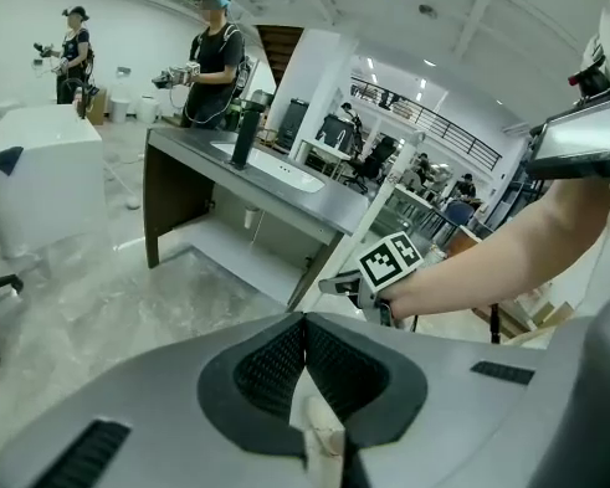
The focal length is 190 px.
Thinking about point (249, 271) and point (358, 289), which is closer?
point (358, 289)

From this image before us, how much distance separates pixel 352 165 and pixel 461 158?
4.847 m

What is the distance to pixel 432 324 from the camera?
5.075ft

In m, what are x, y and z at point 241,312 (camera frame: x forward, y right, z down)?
(0.951, -0.331, 0.366)

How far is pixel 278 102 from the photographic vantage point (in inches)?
106.20

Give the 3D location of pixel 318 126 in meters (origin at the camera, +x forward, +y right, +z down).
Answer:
(2.555, 0.220, -1.813)

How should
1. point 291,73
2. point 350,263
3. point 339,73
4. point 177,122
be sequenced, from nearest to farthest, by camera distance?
point 350,263, point 339,73, point 291,73, point 177,122

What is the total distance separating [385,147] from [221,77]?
8.954 feet

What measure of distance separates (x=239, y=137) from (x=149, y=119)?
4.179 meters

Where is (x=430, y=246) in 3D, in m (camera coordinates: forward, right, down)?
(2.520, 1.859, 0.073)

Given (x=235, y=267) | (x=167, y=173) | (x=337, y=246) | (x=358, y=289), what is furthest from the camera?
(x=235, y=267)

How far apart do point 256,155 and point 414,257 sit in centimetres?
75.1

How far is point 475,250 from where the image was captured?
0.673 ft

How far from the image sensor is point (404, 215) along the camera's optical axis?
2.612 m

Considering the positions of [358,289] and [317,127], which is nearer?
[358,289]

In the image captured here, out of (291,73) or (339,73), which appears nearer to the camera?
(339,73)

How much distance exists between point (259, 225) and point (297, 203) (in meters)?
0.656

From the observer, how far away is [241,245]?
3.393 ft

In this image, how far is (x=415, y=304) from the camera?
10.16 inches

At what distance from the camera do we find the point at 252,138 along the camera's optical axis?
0.443 m

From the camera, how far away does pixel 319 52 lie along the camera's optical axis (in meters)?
2.189

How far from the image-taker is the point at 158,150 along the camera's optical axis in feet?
1.825

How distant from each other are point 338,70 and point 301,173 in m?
2.503
